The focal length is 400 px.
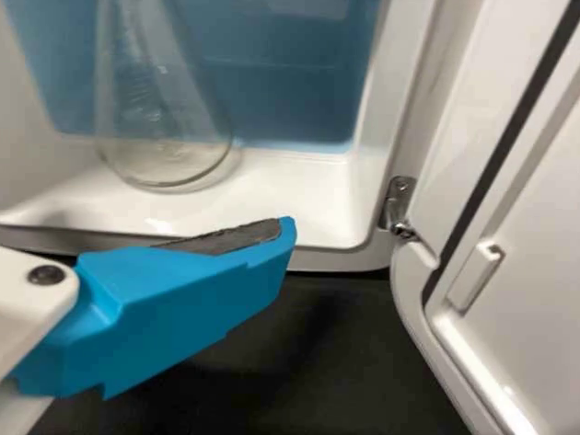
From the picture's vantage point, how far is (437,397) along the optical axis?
16.9 centimetres

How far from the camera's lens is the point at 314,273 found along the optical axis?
21.6cm

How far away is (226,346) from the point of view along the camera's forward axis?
19.2 centimetres

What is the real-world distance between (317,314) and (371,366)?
0.035 meters

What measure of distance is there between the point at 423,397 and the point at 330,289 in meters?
0.064

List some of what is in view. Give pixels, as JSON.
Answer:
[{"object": "flask", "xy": [166, 135]}]

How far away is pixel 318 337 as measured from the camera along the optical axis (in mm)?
191

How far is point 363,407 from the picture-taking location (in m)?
0.169

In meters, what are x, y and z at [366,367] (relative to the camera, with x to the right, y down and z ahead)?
(0.034, 0.067, 0.180)

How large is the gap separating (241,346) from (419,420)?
0.272 feet

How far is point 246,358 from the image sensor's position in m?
0.187

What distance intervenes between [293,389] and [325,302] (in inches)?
1.79

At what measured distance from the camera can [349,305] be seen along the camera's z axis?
20.1cm

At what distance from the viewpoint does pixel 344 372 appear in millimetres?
179

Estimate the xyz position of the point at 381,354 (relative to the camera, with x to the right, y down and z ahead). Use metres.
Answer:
(0.042, 0.062, 0.183)
